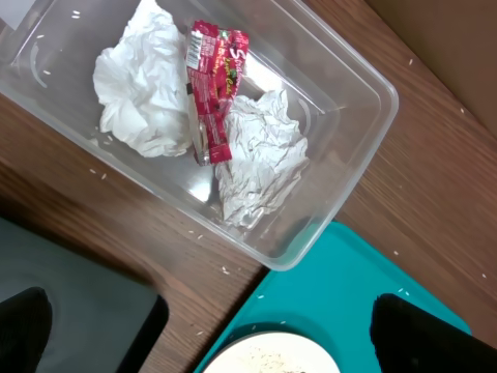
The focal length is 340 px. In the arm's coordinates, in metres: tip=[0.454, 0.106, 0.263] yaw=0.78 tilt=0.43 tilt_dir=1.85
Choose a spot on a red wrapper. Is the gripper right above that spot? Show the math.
Red wrapper: pixel (216, 52)
Going straight down, the gripper lands at: (156, 199)
Error right in the picture ≈ 0.056 m
Error up in the picture ≈ 0.146 m
Picture right, in the arm's axes = (cos(yaw), sin(yaw)) = (cos(0.78), sin(0.78)) = (0.711, 0.703)
Picture up, in the arm's axes = (-sin(yaw), cos(yaw)) = (-0.703, 0.711)
Move = error right × picture right + error up × picture up = 0.056 × (0.711, 0.703) + 0.146 × (-0.703, 0.711) = (-0.063, 0.143) m
Target = tip + move = (0.454, 0.106) + (-0.063, 0.143) = (0.391, 0.249) m
Length of the move = √((-0.063)² + 0.143²) = 0.156 m
Lined up (within 0.02 m)? 0.156 ≥ 0.02, so no
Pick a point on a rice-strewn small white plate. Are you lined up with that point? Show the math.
Rice-strewn small white plate: pixel (269, 352)
Going straight down, the gripper lands at: (156, 199)
Error right in the picture ≈ 0.128 m
Error up in the picture ≈ -0.180 m
Picture right, in the arm's axes = (cos(yaw), sin(yaw)) = (cos(0.78), sin(0.78)) = (0.711, 0.703)
Picture up, in the arm's axes = (-sin(yaw), cos(yaw)) = (-0.703, 0.711)
Move = error right × picture right + error up × picture up = 0.128 × (0.711, 0.703) + (-0.180) × (-0.703, 0.711) = (0.218, -0.038) m
Target = tip + move = (0.454, 0.106) + (0.218, -0.038) = (0.672, 0.068) m
Length of the move = √(0.218² + (-0.038)²) = 0.221 m
Lined up (within 0.02 m)? 0.221 ≥ 0.02, so no
